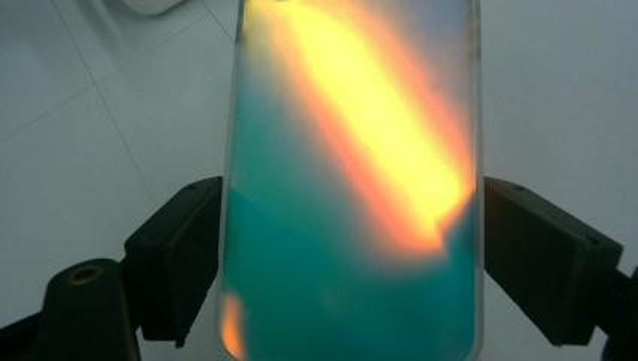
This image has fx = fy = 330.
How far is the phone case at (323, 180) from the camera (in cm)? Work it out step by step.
True span ~ 6.7 cm
Edge pixels: (224, 180), (482, 180)
Span in pixels = 482 - 224 = 258 px
Depth = focal length * true span / span in pixels = 330 * 6.7 / 258 = 8.6 cm
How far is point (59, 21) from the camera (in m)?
0.24
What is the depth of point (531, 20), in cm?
19.3
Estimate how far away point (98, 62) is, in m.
0.22
